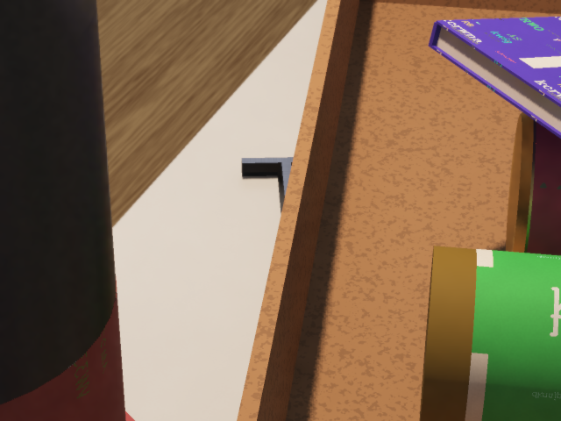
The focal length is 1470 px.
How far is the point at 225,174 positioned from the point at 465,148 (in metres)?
0.113

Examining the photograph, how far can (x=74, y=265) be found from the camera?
1.057 ft

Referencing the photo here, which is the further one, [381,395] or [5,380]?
[381,395]

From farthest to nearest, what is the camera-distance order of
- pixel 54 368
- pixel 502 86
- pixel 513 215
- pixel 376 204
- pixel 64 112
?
pixel 376 204 > pixel 513 215 > pixel 502 86 > pixel 54 368 > pixel 64 112

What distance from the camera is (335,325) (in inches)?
23.01

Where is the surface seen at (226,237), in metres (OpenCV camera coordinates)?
(-0.023, 0.012, 0.637)

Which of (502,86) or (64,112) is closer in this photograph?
(64,112)

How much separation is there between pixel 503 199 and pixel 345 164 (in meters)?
0.075

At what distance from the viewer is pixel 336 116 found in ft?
2.267

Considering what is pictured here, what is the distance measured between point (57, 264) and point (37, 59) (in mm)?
50

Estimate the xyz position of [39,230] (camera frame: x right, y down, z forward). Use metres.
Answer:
(-0.050, 0.004, 0.308)

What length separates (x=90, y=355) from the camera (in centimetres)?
34.1

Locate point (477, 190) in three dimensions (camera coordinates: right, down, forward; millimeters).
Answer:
(88, -9, 663)

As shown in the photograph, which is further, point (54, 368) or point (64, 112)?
point (54, 368)

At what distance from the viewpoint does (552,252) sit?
56.3 centimetres

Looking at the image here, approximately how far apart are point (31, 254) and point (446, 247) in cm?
24.0

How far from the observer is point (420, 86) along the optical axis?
0.738 metres

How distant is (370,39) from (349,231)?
0.572ft

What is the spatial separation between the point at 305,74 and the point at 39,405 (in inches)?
17.42

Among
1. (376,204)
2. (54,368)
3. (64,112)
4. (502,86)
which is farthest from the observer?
(376,204)

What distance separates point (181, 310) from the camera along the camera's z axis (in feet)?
1.955

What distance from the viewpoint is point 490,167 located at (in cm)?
67.8

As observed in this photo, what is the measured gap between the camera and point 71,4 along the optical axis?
0.985ft
